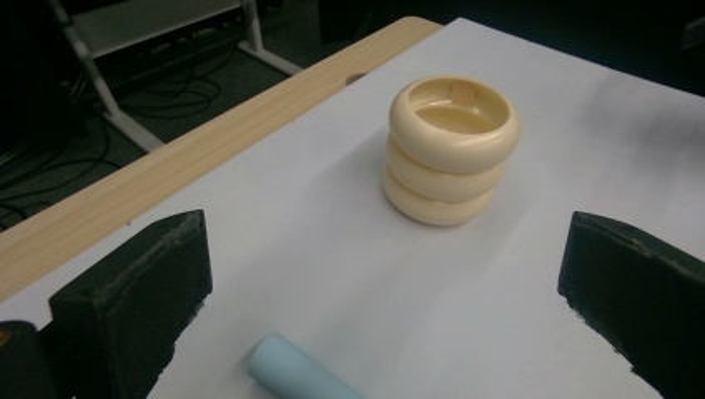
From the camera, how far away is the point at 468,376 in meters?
0.244

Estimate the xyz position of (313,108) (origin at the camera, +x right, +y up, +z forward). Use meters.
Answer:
(-0.047, 0.109, 0.435)

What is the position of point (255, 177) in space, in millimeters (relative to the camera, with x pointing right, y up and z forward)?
(-96, 22, 357)

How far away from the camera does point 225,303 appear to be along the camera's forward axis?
0.271m

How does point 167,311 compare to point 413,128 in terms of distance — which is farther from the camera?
point 413,128

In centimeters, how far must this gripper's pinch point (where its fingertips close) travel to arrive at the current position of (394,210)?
22.4

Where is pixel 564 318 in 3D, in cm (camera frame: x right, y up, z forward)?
(16.1, -9.1, 27.3)

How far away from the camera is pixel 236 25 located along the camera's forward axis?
2.092 metres

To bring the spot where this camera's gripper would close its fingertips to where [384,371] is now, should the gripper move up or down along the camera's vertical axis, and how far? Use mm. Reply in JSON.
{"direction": "down", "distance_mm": 109}

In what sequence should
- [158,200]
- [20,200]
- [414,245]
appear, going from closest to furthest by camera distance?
[414,245] < [158,200] < [20,200]

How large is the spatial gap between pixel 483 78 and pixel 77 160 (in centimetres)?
148.3

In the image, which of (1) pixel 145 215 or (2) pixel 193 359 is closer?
(2) pixel 193 359

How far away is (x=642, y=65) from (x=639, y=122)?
18.7 cm

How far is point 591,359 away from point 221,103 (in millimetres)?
1634

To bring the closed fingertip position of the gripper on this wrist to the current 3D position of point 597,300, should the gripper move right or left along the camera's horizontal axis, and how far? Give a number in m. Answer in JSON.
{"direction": "right", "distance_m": 0.044}

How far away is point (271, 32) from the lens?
6.774 feet

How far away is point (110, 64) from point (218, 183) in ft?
5.823

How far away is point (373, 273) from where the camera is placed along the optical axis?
0.293 metres

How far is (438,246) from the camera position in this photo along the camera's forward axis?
1.021 ft

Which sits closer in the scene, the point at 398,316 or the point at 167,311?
the point at 167,311

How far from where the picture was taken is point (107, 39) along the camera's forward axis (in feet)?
4.452

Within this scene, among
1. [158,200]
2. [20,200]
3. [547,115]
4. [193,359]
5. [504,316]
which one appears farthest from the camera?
[20,200]

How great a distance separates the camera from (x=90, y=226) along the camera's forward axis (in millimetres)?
339

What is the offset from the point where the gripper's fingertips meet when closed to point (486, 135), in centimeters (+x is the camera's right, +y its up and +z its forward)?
(8.5, 5.3, 14.2)

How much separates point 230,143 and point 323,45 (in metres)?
1.569

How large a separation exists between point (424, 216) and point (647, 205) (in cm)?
23.0

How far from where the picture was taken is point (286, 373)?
0.718 ft
